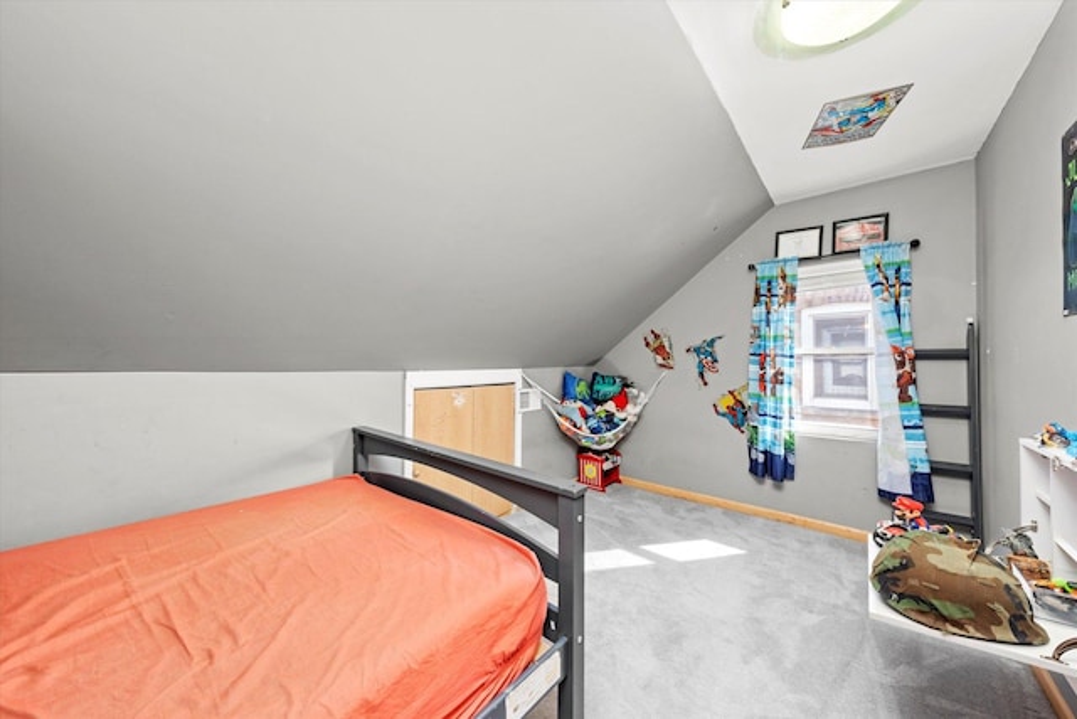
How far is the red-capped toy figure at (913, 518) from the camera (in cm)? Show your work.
Edges: (874, 542), (953, 529)
True size ~ 31.6 cm
Size in pixels = sqrt((953 - 874)**2 + (542 - 529)**2) = 80 px
Focal length ~ 410 px
Depth = focal length * true size / size in pixels = 410 * 31.6 / 80 = 161.9 cm
